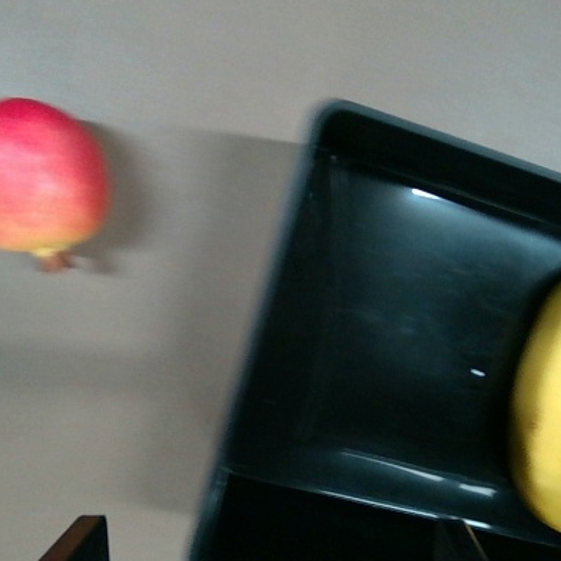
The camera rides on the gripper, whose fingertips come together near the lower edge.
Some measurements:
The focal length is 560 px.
In end-effector terms, how much left/right and up/down until the tool tip points at the black tray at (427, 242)?
Options: 86 millimeters left; 106 millimeters up | 86 millimeters left; 106 millimeters down | 86 millimeters right; 106 millimeters down | 86 millimeters right; 106 millimeters up
=> 86 millimeters right; 106 millimeters up
In gripper-forward terms, how far away is the black tray from the tips?
Options: 379 millimeters | 197 millimeters
=> 197 millimeters
